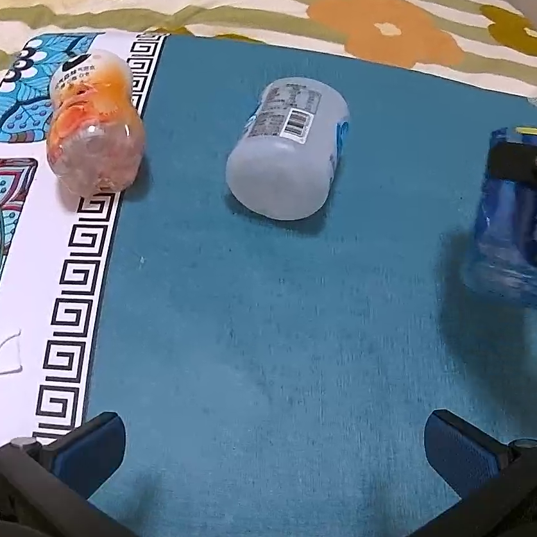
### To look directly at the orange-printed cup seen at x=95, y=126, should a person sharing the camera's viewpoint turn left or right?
left

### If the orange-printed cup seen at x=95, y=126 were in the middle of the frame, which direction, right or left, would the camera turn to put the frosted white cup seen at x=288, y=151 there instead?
right

